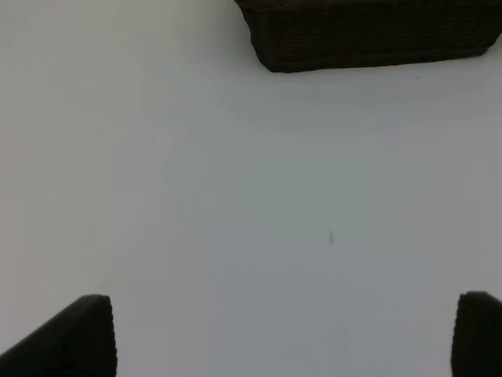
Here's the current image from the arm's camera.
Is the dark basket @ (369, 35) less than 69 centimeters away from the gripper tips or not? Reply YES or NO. YES
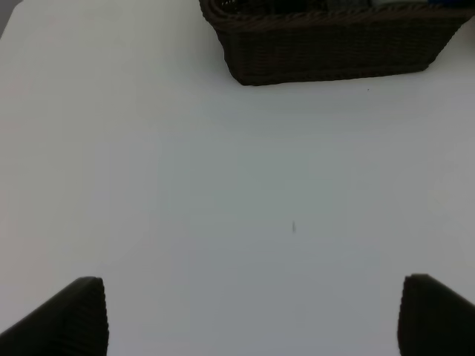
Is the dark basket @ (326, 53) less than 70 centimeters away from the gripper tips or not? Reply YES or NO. YES
